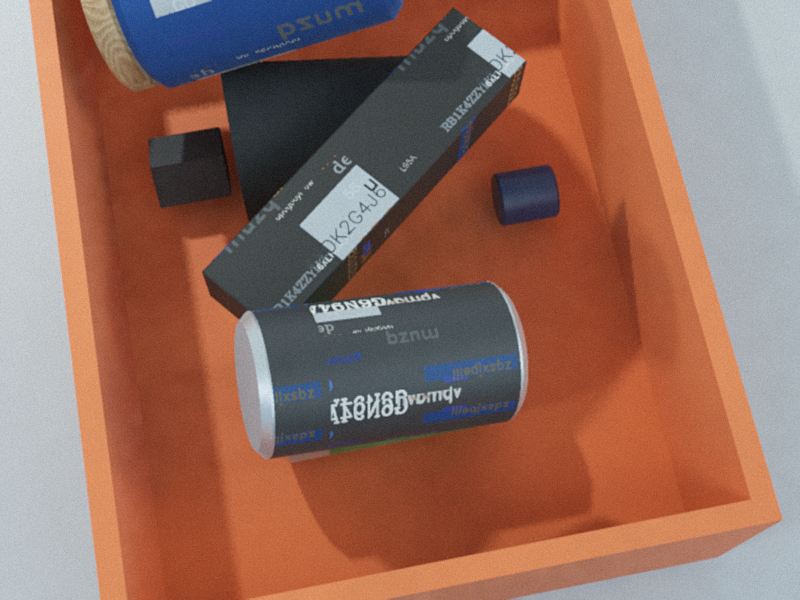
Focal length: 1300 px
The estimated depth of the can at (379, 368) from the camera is 55.7 cm.
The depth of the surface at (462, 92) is 64.6 cm.
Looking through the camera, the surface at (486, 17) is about 78.9 cm away.
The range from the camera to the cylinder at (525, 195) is 72.0 cm.
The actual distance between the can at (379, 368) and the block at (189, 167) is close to 21.8 cm.
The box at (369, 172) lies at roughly 63.1 cm from the camera.
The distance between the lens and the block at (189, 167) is 71.6 cm.
